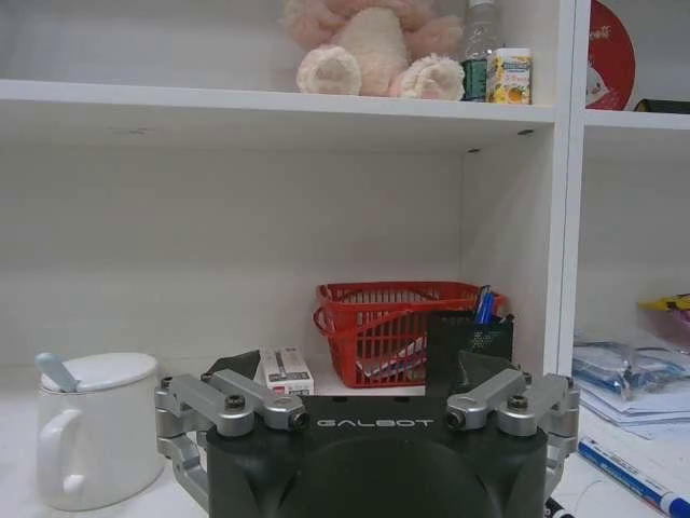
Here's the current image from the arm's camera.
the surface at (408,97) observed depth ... 48.1 cm
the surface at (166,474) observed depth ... 36.2 cm
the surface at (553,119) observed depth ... 47.7 cm
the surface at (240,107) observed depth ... 42.1 cm
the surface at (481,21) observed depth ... 56.7 cm
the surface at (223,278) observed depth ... 66.9 cm
